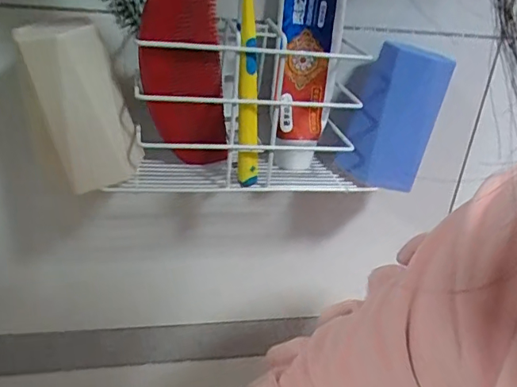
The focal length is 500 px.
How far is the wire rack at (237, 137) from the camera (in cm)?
37.9
